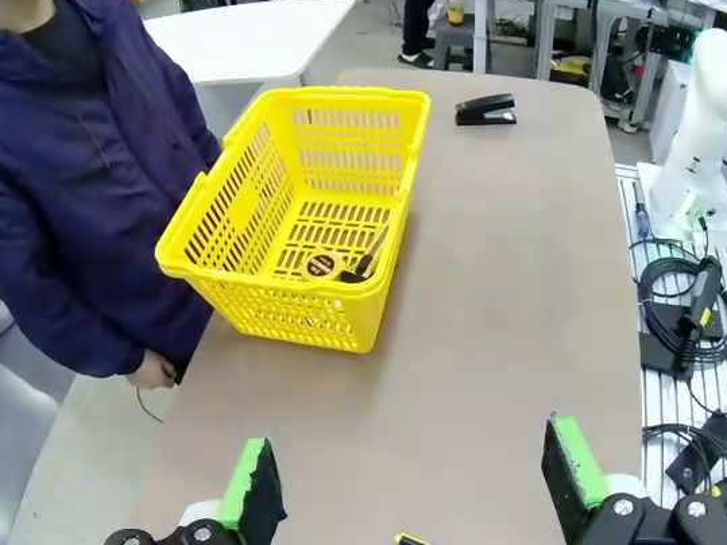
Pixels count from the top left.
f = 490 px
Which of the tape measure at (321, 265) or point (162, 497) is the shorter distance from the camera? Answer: point (162, 497)
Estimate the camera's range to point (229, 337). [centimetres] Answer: 65.5
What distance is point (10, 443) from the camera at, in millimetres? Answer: 1523
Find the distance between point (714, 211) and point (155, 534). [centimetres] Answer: 112.8
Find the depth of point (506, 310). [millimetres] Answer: 638
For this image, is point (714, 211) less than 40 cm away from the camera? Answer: Nope
